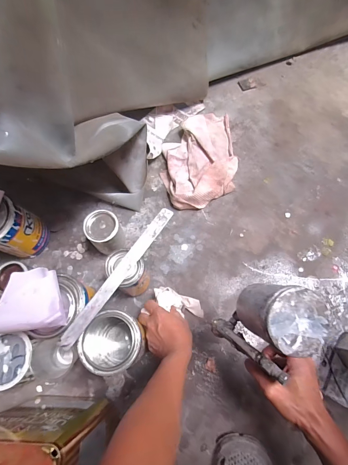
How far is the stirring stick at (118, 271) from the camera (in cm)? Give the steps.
Opposite edges: (169, 210), (62, 347)
Actual size ≈ 32.0 cm
Apparent size = √((169 − 62)² + (347 − 210)²) = 174 px
Focal length ≈ 280 px
Depth = focal length × actual size ÷ apparent size = 280 × 32.0 ÷ 174 = 51.5 cm
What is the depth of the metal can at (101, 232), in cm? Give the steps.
Opposite edges: (93, 211), (111, 253)
Actual size ≈ 10.4 cm
Apparent size = √((111 − 93)² + (253 − 211)²) = 46 px
Depth = focal length × actual size ÷ apparent size = 280 × 10.4 ÷ 46 = 63.3 cm
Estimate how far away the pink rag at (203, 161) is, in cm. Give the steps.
Opposite edges: (198, 114), (198, 209)
Actual size ≈ 24.9 cm
Apparent size = 209 − 114 = 95 px
Depth = focal length × actual size ÷ apparent size = 280 × 24.9 ÷ 95 = 73.4 cm
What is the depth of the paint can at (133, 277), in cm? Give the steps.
Opposite edges: (110, 254), (146, 290)
Actual size ≈ 10.5 cm
Apparent size = √((146 − 110)² + (290 − 254)²) = 51 px
Depth = focal length × actual size ÷ apparent size = 280 × 10.5 ÷ 51 = 57.6 cm
